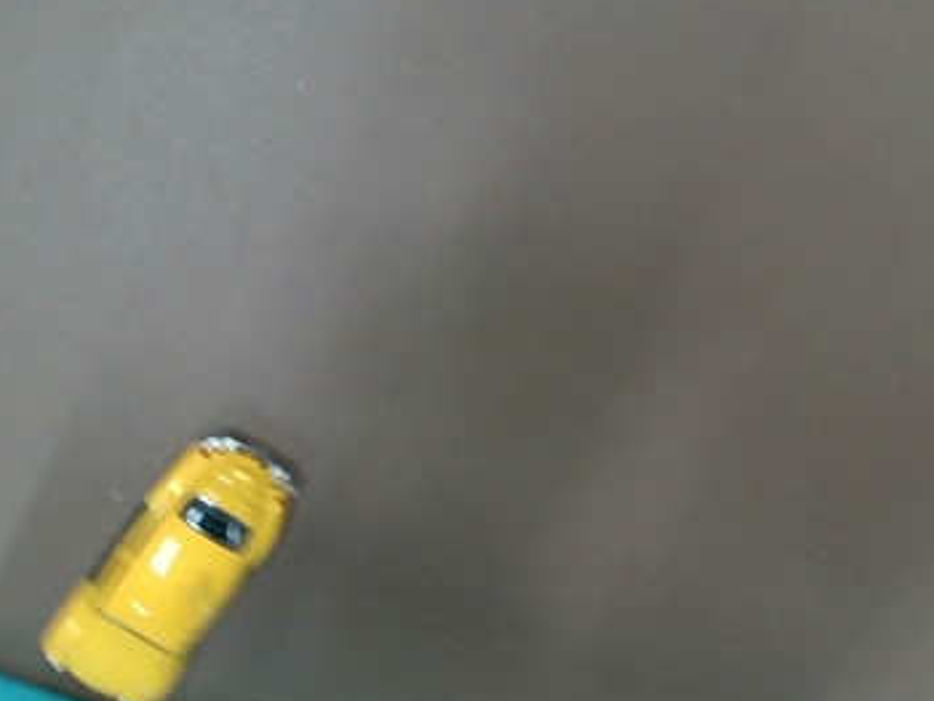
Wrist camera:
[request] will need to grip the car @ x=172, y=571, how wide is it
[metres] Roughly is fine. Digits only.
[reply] 0.05
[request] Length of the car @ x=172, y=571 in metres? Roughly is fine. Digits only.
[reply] 0.10
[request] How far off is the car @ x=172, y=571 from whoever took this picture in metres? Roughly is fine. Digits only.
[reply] 0.36
